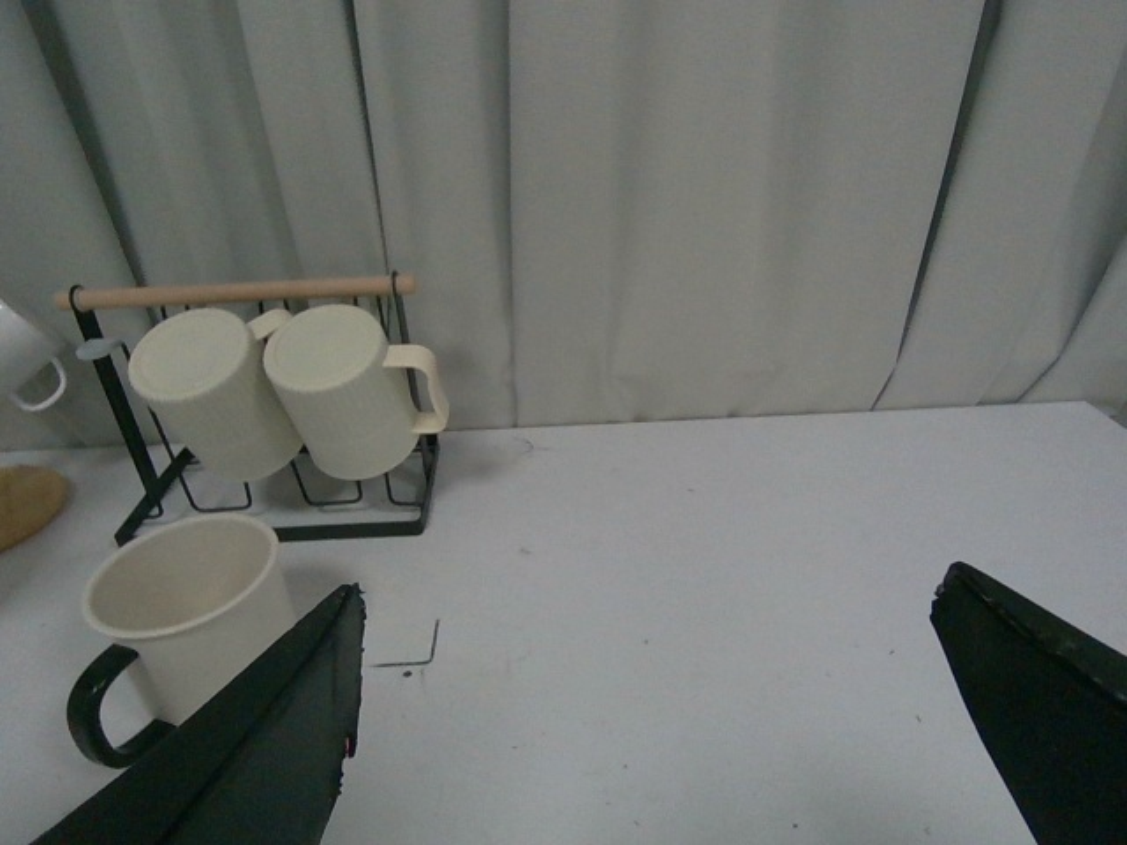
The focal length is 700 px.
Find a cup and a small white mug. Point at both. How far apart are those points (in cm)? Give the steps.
Cup: at (189, 602), depth ≈ 41.0 cm
Small white mug: at (198, 374), depth ≈ 41.4 cm
Offset across the image ≈ 13.5 cm
Depth offset = 41.4 - 41.0 = 0.4 cm
Straight-line distance = √(offset across the image² + depth offset²) = √(13.5² + 0.4²) = 13.5 cm
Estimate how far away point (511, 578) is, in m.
0.475
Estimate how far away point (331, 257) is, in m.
0.524
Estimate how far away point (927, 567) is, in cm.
47.3
